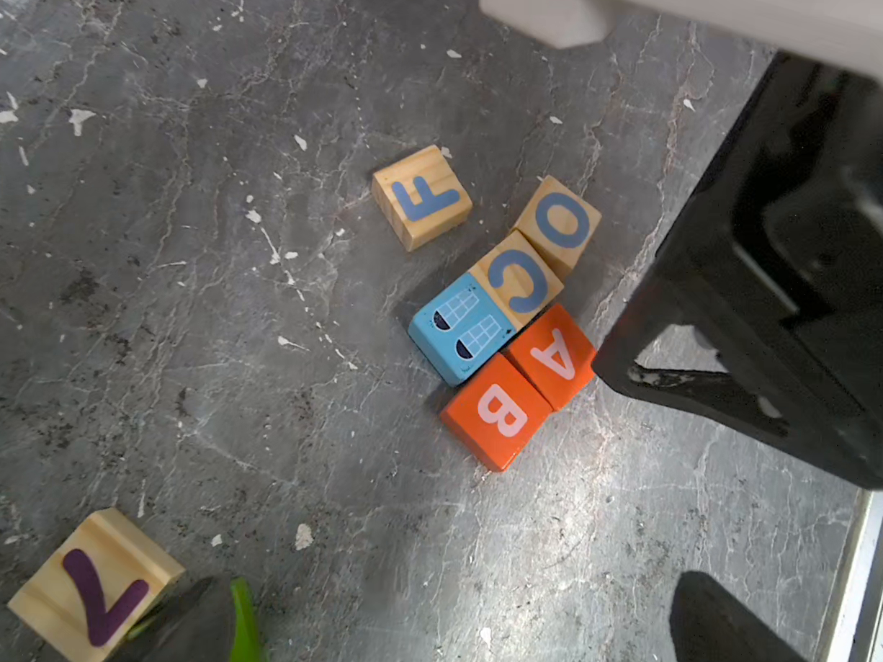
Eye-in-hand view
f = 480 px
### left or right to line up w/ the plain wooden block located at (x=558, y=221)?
My answer: right.

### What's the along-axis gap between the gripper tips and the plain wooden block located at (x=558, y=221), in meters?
The plain wooden block located at (x=558, y=221) is 0.137 meters ahead.

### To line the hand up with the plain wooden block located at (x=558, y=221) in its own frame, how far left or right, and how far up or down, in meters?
To center the plain wooden block located at (x=558, y=221) on the tool axis, the gripper moves 0.044 meters right and 0.037 meters up.

